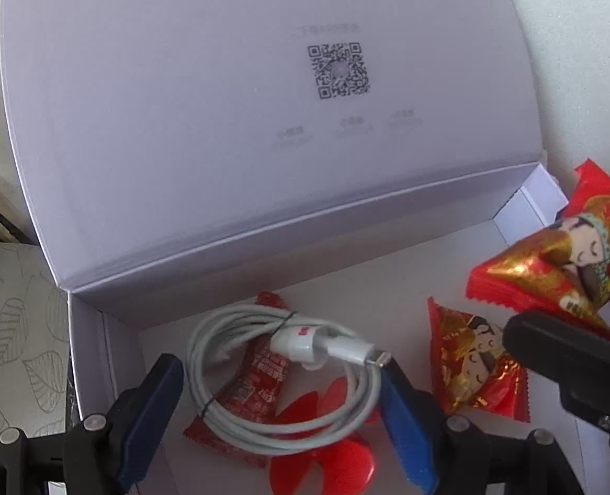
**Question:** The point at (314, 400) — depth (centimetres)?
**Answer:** about 11.2 centimetres

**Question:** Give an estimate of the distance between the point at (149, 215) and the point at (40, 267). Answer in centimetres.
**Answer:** about 56.3 centimetres

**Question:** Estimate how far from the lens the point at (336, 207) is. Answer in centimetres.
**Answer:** about 10.9 centimetres

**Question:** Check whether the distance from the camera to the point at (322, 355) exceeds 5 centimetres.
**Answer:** yes

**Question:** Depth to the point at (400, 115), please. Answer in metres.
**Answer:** about 0.103 metres

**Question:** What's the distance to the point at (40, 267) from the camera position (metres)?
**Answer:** about 0.443 metres

